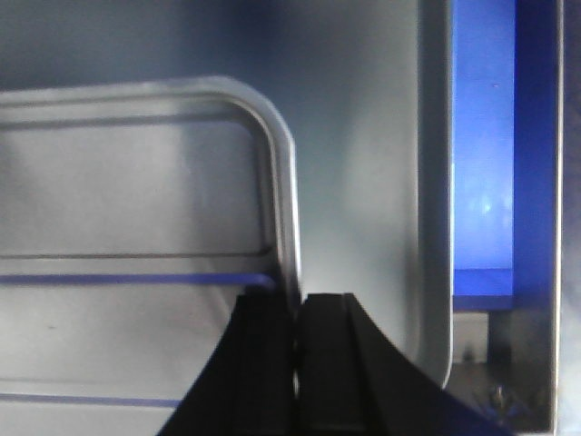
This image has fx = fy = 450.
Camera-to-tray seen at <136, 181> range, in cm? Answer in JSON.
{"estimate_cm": 12.2}
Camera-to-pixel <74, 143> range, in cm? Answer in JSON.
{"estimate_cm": 12.0}
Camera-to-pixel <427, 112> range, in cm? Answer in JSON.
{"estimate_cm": 22.4}
